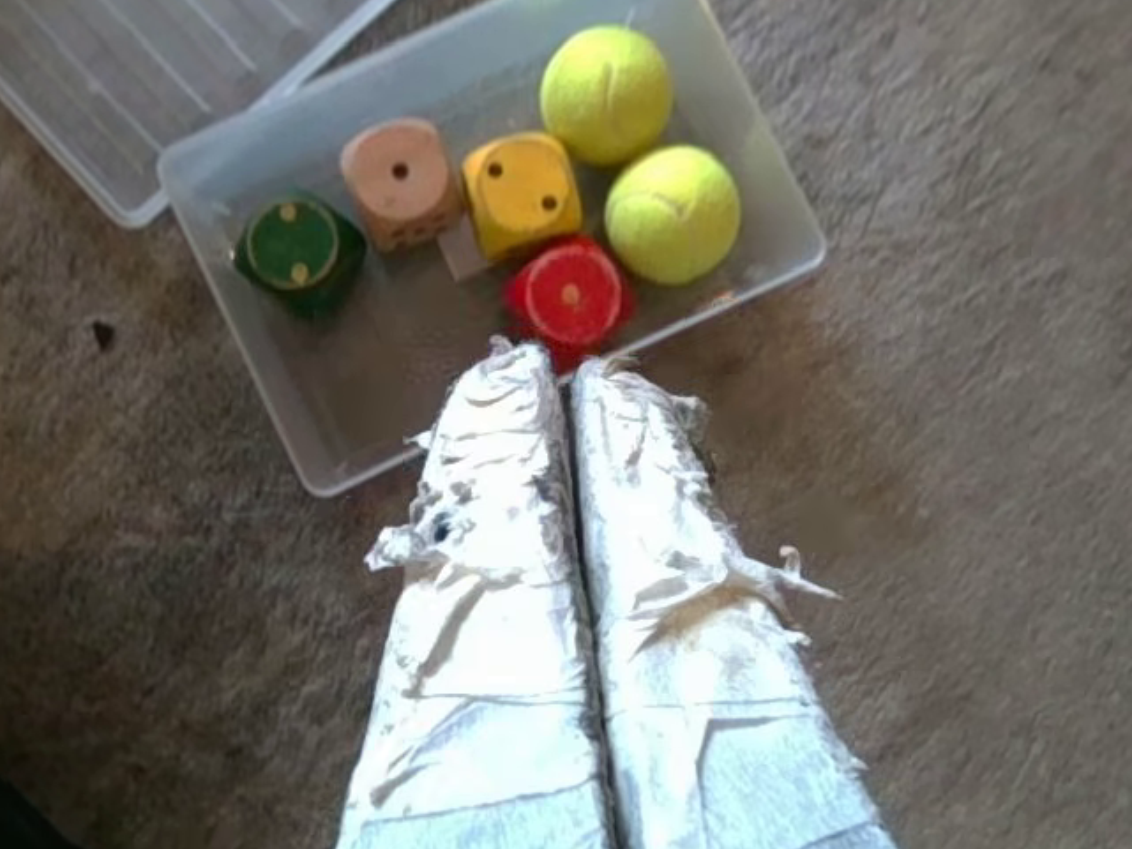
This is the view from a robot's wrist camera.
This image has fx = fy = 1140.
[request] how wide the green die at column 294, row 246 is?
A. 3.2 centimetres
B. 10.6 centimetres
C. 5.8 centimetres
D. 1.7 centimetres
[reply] C. 5.8 centimetres
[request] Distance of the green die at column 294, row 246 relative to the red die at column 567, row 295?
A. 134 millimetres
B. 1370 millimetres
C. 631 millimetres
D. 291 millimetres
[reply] A. 134 millimetres
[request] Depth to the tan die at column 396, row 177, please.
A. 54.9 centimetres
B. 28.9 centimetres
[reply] A. 54.9 centimetres
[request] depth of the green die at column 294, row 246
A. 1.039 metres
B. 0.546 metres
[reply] B. 0.546 metres
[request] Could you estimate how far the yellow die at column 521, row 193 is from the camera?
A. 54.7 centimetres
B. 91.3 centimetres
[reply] A. 54.7 centimetres
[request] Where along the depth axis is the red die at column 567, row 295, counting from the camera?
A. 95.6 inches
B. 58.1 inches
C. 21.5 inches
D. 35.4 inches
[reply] C. 21.5 inches
